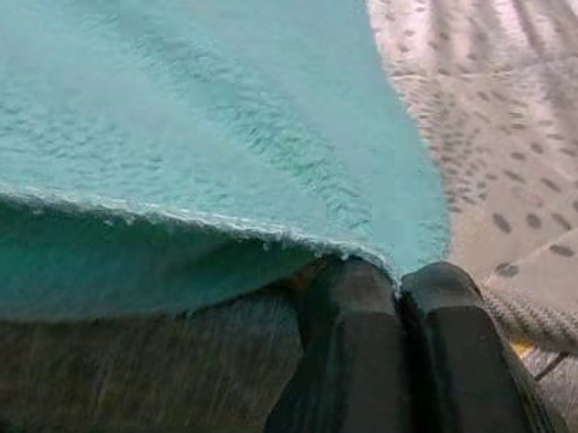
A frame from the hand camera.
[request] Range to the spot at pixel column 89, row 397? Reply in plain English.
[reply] Approximately 4.9 in.
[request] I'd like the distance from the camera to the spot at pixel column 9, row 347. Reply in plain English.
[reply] About 4.7 in from the camera.
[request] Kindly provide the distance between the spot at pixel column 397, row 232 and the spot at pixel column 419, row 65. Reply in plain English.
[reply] Approximately 5.6 in.
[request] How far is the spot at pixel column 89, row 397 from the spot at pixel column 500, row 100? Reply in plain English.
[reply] It comes to 8.3 in.
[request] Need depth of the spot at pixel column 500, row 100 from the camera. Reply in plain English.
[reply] Close to 10.2 in.
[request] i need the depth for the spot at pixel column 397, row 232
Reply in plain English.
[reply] Estimated at 5.4 in.
